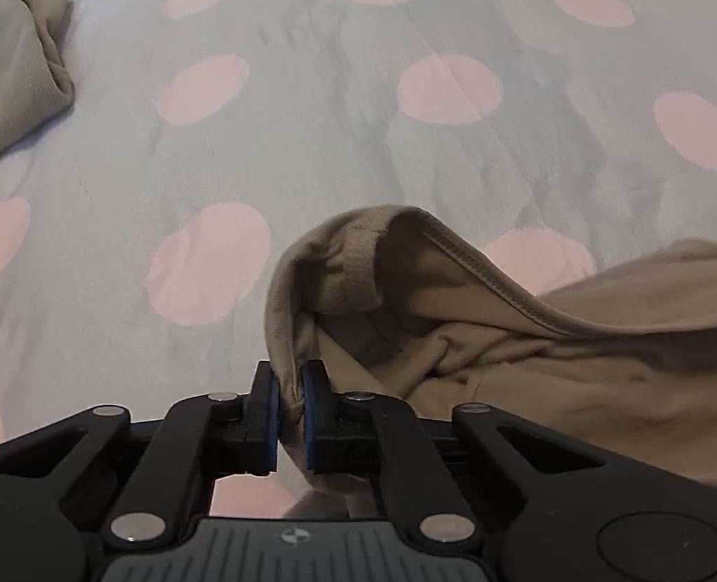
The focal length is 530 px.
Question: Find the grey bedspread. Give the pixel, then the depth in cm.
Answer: (327, 59), 35 cm

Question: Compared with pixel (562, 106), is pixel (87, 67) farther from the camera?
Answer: yep

